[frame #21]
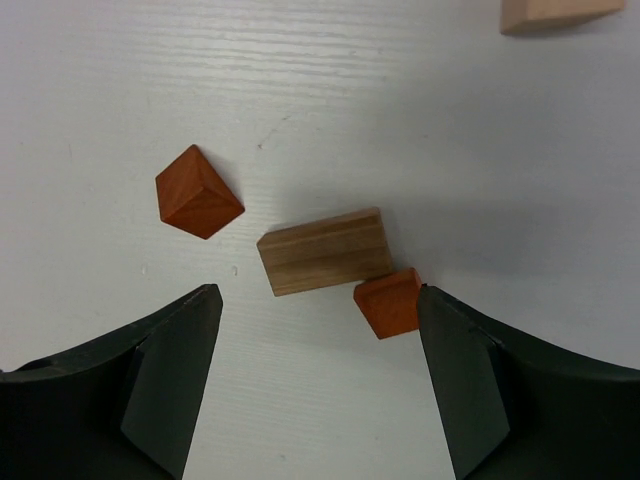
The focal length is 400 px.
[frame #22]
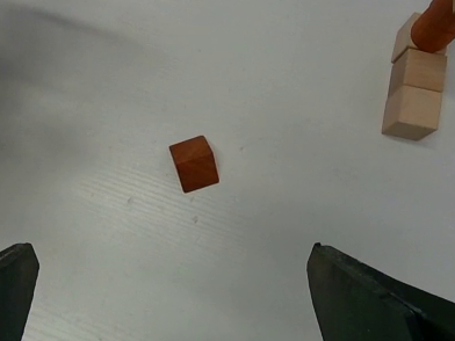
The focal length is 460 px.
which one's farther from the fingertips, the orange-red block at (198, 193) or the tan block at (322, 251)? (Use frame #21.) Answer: the orange-red block
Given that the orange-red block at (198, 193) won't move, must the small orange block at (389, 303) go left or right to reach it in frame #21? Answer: left
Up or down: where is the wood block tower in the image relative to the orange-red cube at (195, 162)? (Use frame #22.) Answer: up
